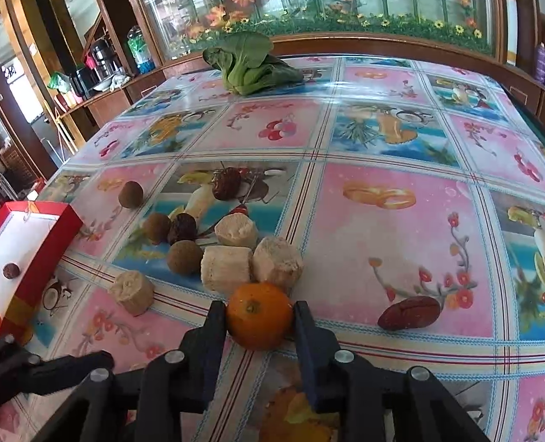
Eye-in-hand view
| the surface at column 245, row 312 camera distance | 10.2 cm |
| the surface at column 330, row 52 camera distance | 93.9 cm |
| the surface at column 397, row 381 camera distance | 6.2 cm |
| the surface at column 301, row 46 camera distance | 94.4 cm |
| the surface at column 289, row 362 camera distance | 10.8 cm |
